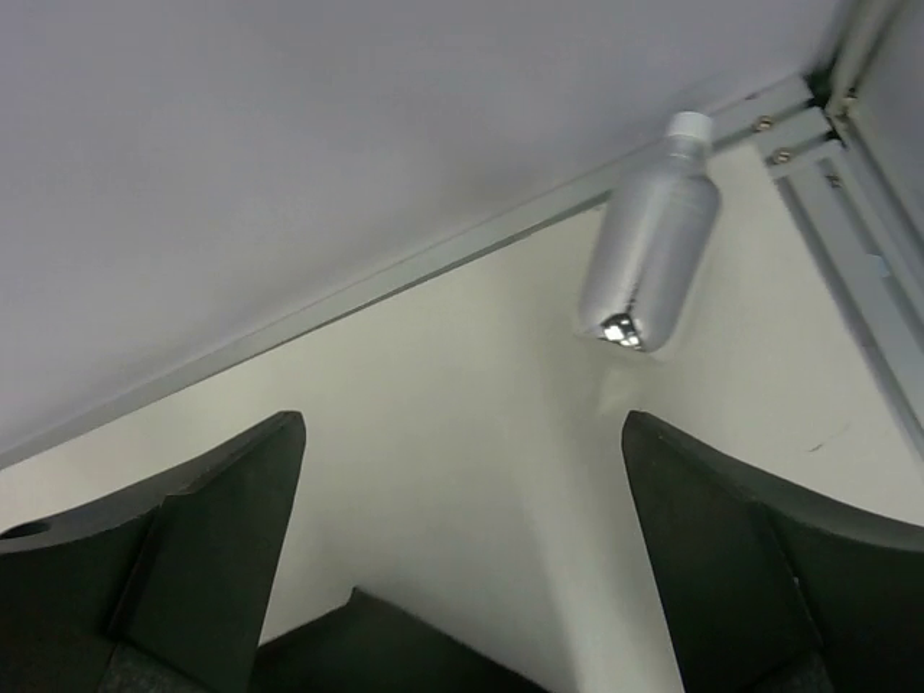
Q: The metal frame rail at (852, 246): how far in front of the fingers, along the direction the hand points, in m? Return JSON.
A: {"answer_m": 0.229}
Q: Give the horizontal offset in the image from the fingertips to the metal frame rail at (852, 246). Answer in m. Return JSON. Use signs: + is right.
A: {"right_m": 0.274}
